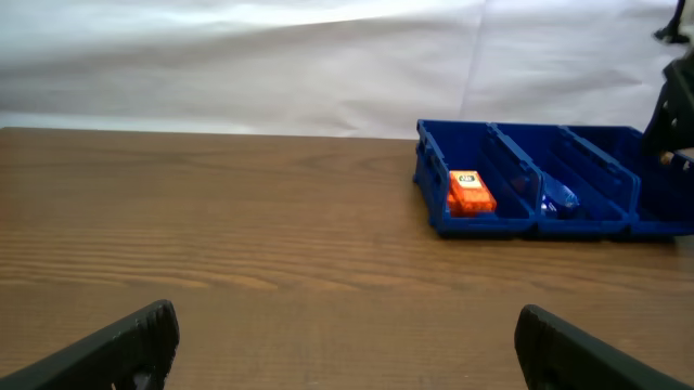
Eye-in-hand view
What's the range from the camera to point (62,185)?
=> Looks like 44.6 cm.
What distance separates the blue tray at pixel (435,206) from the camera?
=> Roughly 38.3 cm from the viewpoint.
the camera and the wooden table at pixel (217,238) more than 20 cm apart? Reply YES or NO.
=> YES
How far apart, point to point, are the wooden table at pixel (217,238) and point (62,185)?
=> They're about 24.6 cm apart.
